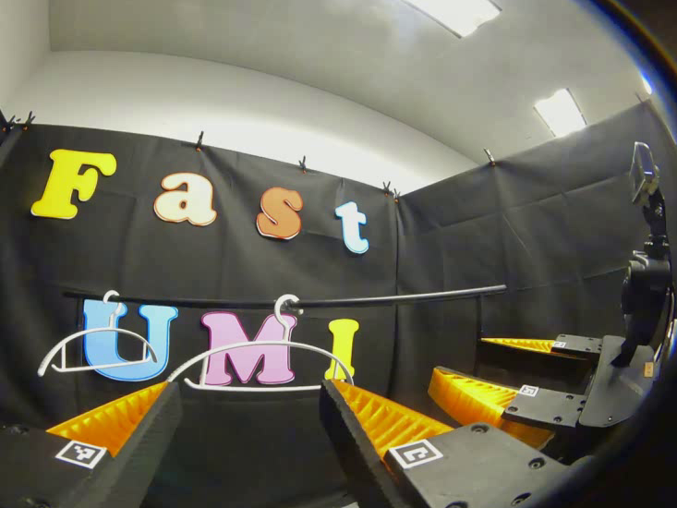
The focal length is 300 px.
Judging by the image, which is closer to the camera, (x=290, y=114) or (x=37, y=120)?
(x=37, y=120)

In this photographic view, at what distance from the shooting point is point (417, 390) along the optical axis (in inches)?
44.06

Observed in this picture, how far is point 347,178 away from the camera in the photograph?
1439mm

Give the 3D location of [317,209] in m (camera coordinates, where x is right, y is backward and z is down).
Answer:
(-0.087, -1.260, -0.218)

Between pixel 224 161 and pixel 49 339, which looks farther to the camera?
pixel 224 161

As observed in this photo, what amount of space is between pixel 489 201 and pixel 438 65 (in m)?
1.503

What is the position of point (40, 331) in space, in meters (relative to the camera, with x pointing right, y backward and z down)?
(-0.868, -0.518, 0.290)

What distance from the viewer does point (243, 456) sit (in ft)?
2.493

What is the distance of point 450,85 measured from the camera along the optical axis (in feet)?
6.546

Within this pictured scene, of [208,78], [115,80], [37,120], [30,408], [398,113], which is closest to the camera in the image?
[30,408]

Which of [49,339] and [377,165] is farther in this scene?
[377,165]

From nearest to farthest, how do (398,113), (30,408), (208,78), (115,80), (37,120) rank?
1. (30,408)
2. (37,120)
3. (115,80)
4. (208,78)
5. (398,113)

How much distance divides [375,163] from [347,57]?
3.391 feet

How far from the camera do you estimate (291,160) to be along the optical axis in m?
1.323

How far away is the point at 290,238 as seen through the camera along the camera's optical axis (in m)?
1.131

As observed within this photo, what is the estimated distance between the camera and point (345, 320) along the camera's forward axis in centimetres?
114.9

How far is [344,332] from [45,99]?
7.638ft

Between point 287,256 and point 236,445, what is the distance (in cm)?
81.6

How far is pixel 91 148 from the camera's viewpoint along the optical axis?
761 mm

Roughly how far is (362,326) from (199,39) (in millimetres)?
2528

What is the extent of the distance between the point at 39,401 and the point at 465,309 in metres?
1.531

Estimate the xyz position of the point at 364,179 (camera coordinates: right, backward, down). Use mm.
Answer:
(157, -1581, -455)

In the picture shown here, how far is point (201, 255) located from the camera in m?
0.915
